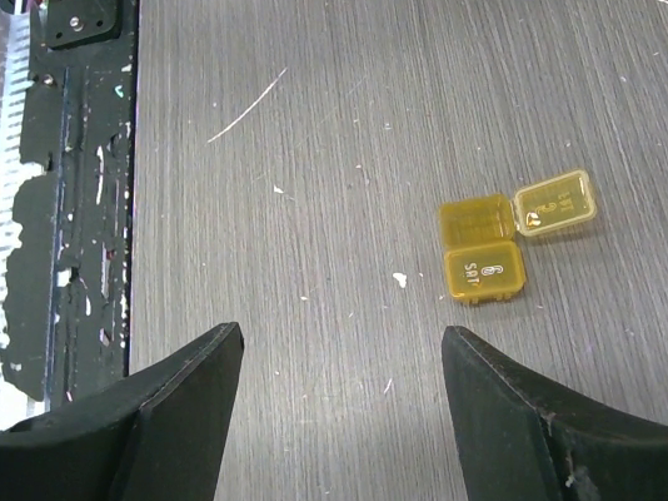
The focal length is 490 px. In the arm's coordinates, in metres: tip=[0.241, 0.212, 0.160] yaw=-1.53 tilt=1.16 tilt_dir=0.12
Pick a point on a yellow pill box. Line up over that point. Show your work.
Yellow pill box: at (483, 272)
Spot straight below the gripper: (391, 376)
Offset right in the picture ≈ 0.055 m
Offset up in the picture ≈ 0.053 m
Picture right, in the arm's axes = (cos(yaw), sin(yaw)) = (cos(-1.53), sin(-1.53)) = (0.041, -0.999)
Picture up, in the arm's axes = (-sin(yaw), cos(yaw)) = (0.999, 0.041)
Move = offset right × picture right + offset up × picture up = 0.055 × (0.041, -0.999) + 0.053 × (0.999, 0.041) = (0.055, -0.053) m
New position = tip + move = (0.241, 0.212) + (0.055, -0.053) = (0.296, 0.159) m
Distance to move = √(0.055² + (-0.053)²) = 0.076 m
Lined up already (within 0.02 m)? 0.076 ≥ 0.02, so no
